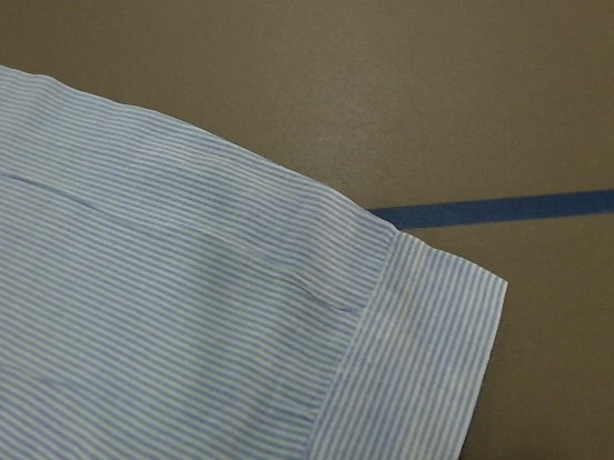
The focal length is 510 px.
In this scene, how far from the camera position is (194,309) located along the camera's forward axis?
0.612ft

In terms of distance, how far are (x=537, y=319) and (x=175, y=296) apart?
0.13 m

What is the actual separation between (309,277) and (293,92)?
3.59 inches

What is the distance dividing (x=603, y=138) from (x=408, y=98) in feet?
0.27

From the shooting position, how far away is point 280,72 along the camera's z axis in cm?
23.6

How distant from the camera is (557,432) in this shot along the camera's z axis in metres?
0.16

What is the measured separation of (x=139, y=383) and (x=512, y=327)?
129mm

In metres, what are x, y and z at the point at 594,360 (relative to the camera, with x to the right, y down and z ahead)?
(0.095, 0.043, 0.169)

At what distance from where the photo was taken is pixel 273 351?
0.581 ft

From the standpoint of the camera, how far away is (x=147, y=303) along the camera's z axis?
190 millimetres

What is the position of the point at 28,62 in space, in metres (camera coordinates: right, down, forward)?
(-0.137, -0.082, 0.252)

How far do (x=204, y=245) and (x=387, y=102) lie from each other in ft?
0.33

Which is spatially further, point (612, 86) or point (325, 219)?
point (612, 86)

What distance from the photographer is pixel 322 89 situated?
9.06 inches

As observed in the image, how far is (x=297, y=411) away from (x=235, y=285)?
50 mm

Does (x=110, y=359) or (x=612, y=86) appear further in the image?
(x=612, y=86)

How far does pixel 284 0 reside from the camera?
0.845 feet

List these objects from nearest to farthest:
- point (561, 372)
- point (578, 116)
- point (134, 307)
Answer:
1. point (561, 372)
2. point (134, 307)
3. point (578, 116)

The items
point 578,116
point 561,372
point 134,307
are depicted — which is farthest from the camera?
point 578,116

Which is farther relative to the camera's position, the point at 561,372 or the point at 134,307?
the point at 134,307

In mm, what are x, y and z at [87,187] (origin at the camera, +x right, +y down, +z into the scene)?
(-92, -18, 216)

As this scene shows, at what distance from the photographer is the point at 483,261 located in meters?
0.19

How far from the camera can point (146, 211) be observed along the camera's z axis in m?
0.21
